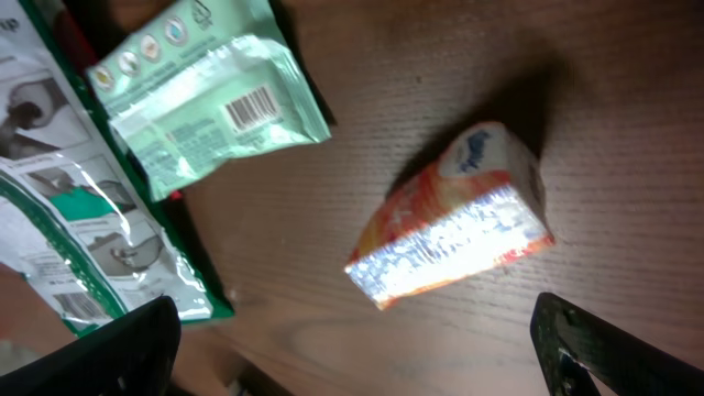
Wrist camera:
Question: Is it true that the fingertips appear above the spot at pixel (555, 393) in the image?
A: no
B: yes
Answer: B

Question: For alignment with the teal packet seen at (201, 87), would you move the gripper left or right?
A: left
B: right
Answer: A

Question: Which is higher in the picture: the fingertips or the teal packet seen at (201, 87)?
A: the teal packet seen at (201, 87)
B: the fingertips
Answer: A

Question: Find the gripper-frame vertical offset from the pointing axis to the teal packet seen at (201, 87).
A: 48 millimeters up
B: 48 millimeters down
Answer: A

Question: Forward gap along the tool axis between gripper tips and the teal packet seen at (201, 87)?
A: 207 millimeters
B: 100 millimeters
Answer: B

